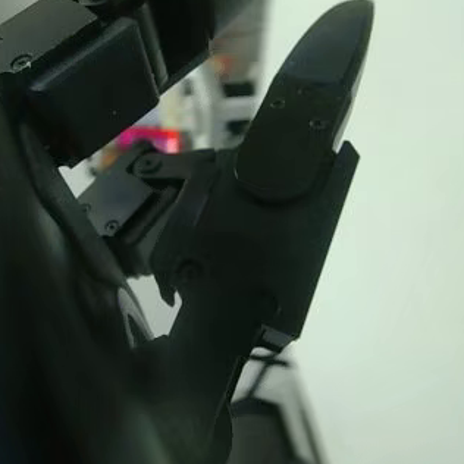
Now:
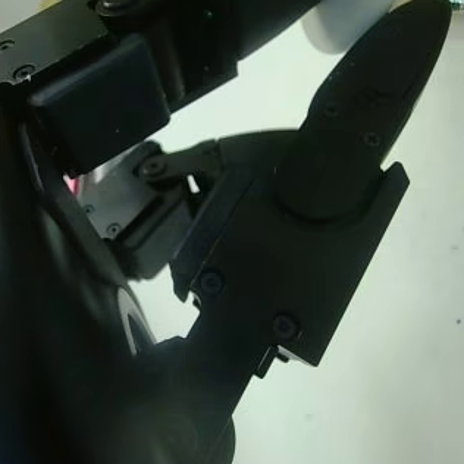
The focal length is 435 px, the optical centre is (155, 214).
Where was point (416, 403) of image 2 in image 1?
out of view
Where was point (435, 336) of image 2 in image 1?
out of view
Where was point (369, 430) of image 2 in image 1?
out of view
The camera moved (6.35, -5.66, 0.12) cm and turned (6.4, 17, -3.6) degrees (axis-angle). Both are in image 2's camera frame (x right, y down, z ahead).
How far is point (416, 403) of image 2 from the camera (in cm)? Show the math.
Same point in image 1: out of view, so can't triangulate
Depth ≈ 13.4 cm
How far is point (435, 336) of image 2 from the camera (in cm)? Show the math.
Same point in image 1: out of view, so can't triangulate
Depth ≈ 12.8 cm
